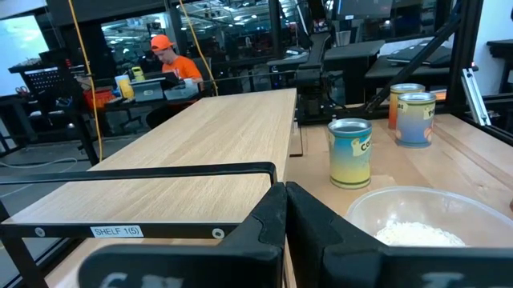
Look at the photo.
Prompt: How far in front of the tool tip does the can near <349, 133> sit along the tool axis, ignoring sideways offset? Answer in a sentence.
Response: The approach-axis offset between the TCP and the can near <349, 133> is 0.274 m.

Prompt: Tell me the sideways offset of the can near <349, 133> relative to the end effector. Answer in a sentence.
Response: The off-center distance of the can near <349, 133> from the gripper centerline is 0.125 m to the right.

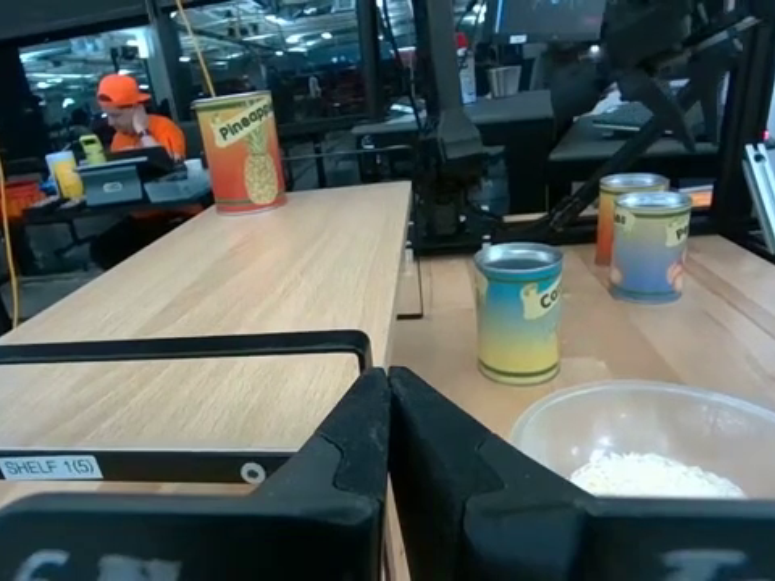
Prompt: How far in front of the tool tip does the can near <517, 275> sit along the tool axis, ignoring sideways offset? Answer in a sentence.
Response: The approach-axis offset between the TCP and the can near <517, 275> is 0.276 m.

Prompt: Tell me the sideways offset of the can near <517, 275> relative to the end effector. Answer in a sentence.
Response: The off-center distance of the can near <517, 275> from the gripper centerline is 0.126 m to the right.

